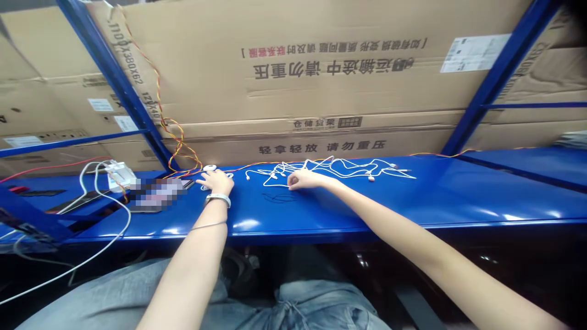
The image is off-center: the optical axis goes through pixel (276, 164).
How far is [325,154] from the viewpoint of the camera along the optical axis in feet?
1.939

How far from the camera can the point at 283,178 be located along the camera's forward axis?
479mm

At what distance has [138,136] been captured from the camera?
537 mm

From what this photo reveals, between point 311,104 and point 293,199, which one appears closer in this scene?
point 293,199

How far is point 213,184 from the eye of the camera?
0.400 m

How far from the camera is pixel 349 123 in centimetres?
50.3

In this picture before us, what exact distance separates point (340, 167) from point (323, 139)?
15.3 centimetres

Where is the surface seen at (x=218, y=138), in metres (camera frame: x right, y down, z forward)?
(-0.215, -0.129, 0.539)

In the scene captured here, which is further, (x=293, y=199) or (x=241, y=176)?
(x=241, y=176)

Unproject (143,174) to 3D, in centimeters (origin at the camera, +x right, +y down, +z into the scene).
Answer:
(-57.8, 6.0, 63.1)

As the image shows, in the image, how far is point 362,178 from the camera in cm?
44.2

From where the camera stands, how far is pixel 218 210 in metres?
0.300

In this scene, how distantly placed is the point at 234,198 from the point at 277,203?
0.128 m

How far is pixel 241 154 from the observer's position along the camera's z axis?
0.595m

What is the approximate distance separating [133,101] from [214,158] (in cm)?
34.6

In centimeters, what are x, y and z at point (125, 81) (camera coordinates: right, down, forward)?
(-45.8, -33.5, 44.2)

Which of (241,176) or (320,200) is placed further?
(241,176)

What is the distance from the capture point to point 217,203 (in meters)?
0.313

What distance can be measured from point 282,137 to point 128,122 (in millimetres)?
573

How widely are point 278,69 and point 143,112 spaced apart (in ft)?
1.611

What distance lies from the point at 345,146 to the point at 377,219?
40.0 centimetres
